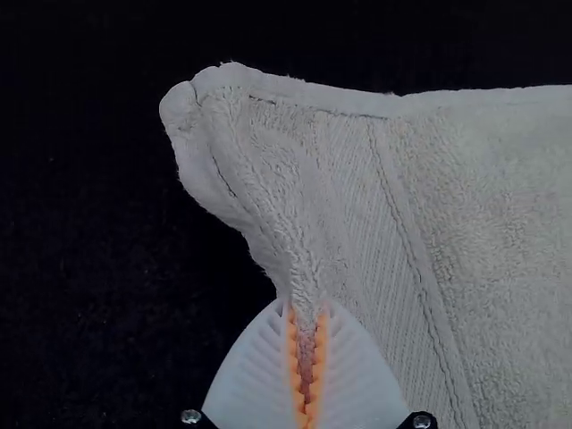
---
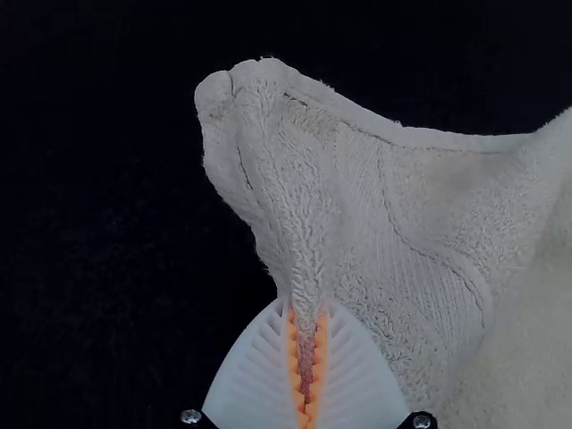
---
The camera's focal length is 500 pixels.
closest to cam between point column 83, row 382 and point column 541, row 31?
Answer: That would be point column 83, row 382.
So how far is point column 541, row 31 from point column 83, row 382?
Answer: Somewhere around 0.38 metres.
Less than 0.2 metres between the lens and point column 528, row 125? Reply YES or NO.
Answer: NO
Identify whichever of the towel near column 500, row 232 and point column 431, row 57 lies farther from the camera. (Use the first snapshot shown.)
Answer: Point column 431, row 57 is further.
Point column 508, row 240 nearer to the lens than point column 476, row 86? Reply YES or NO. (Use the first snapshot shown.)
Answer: YES
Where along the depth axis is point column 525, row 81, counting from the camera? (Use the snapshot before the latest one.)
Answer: The camera is 0.19 metres from point column 525, row 81.
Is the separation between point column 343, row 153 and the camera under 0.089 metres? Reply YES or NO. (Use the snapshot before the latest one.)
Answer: NO
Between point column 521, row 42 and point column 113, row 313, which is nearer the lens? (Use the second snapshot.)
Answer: Point column 113, row 313 is in front.
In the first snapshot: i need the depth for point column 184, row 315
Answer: 0.14 metres or so.
